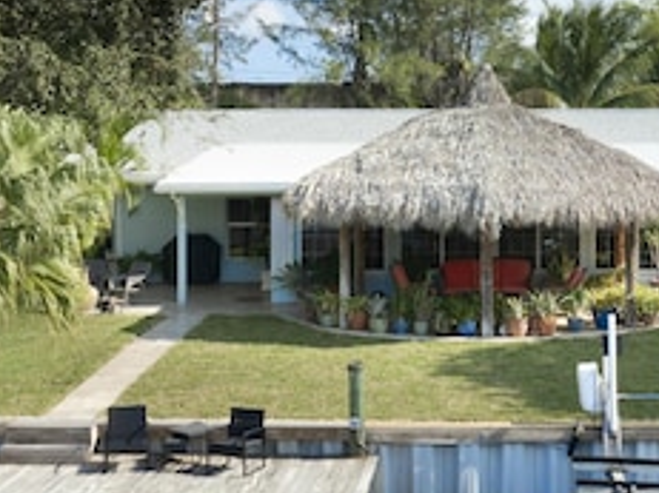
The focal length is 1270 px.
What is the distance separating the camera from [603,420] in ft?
47.1

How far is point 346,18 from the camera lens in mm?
44168

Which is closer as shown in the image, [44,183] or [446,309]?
[44,183]

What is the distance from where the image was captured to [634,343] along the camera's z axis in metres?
18.9

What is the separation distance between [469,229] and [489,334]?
1.89 meters

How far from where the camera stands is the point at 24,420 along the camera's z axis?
15.1 metres

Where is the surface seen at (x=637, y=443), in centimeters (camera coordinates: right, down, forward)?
(347, 222, 1405)

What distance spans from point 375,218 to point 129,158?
5960 mm

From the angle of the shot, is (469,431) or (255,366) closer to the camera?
(469,431)

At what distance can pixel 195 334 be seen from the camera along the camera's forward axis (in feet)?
66.5

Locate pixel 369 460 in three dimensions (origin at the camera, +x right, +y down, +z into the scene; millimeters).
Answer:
(458, 2372, 14153)

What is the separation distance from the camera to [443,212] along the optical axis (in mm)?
18937

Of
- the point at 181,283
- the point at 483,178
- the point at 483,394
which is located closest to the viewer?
the point at 483,394

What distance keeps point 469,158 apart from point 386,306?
8.92 feet

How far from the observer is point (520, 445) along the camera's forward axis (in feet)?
46.6

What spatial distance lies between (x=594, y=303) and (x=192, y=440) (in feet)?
26.9

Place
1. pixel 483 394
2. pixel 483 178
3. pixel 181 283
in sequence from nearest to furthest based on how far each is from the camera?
pixel 483 394
pixel 483 178
pixel 181 283

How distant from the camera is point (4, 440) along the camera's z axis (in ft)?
49.2

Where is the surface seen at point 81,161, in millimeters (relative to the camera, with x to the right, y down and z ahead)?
(-2973, -1043, 15775)

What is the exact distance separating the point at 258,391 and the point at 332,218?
3.99 metres

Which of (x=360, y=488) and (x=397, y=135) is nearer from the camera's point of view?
(x=360, y=488)

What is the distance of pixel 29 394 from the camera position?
16955 mm

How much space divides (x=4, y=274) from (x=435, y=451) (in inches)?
209
